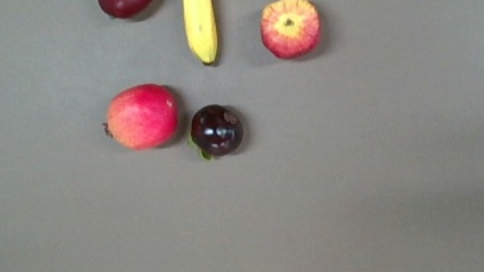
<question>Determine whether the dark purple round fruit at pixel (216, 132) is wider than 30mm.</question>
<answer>yes</answer>
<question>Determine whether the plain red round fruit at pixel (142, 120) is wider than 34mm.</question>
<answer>yes</answer>
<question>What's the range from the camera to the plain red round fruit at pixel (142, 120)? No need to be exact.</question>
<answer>about 576mm</answer>
